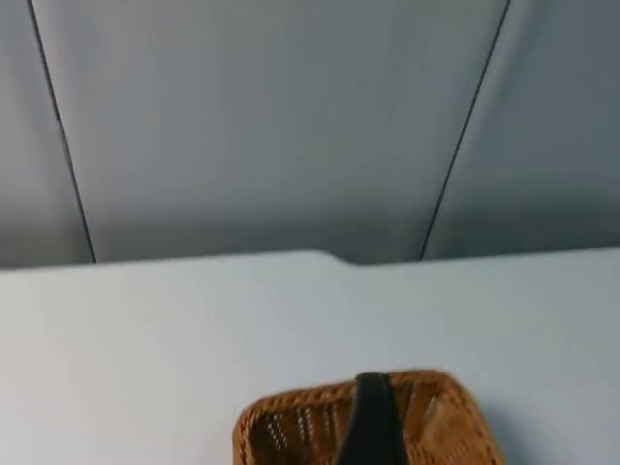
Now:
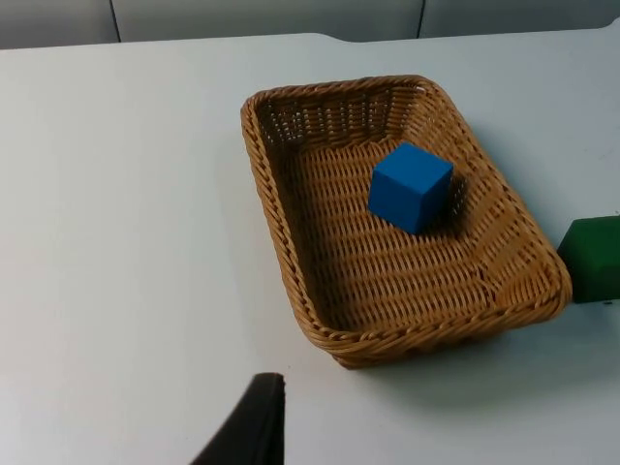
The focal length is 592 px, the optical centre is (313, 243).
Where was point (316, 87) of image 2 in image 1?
[322, 393]
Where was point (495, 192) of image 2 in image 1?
out of view
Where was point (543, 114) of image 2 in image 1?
[577, 391]
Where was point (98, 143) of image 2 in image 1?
[54, 438]
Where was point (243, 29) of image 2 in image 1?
[234, 243]
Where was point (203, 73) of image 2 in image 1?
[187, 317]
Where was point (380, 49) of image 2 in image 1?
[387, 283]
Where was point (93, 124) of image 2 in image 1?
[50, 404]
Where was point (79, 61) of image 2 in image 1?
[42, 298]
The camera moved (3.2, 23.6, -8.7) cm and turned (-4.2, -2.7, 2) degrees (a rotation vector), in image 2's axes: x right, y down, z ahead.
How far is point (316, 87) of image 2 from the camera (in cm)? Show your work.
In image 1: (322, 393)
Lens distortion: small
Corrected for the turn = (322, 393) rotated by (4.2, 2.7, -2) degrees = (354, 347)
Shift in y = 347 - 87 = 260 px
Pixels from centre = 347 - 243 = 104 px
Depth = (focal length · move down - pixels from centre · move ahead) / shift = (592 · 23.6 - 104 · (-8.7)) / 260 = (13971.2 - (-904.8)) / 260 = 14876 / 260 = 57.2 cm
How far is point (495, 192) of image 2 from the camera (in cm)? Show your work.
In image 1: out of view, so can't triangulate
Depth by eye ≈ 48.7 cm
